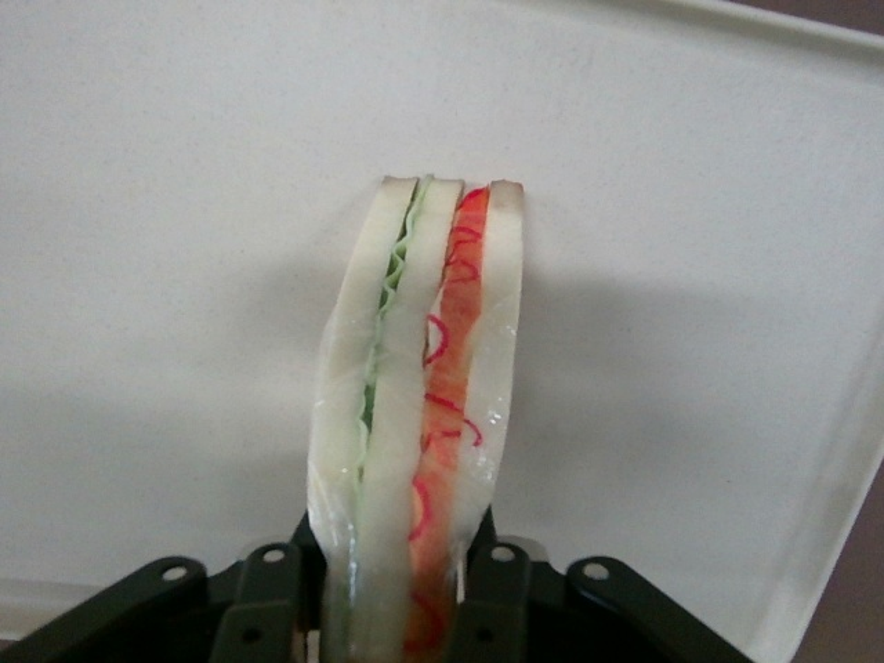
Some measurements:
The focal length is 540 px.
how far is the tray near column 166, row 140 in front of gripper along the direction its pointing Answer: 2.5 cm
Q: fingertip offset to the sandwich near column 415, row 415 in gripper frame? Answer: right 0.5 cm, up 4.0 cm, back 3.1 cm
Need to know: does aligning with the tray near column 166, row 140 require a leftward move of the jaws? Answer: yes
